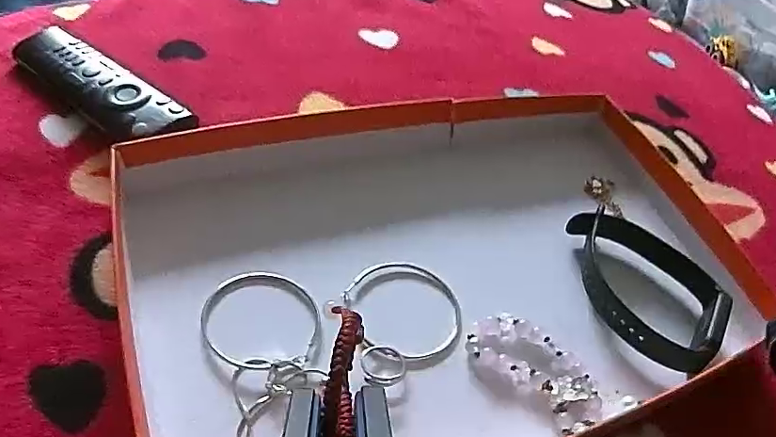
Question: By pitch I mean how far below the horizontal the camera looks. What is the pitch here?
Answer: 44 deg

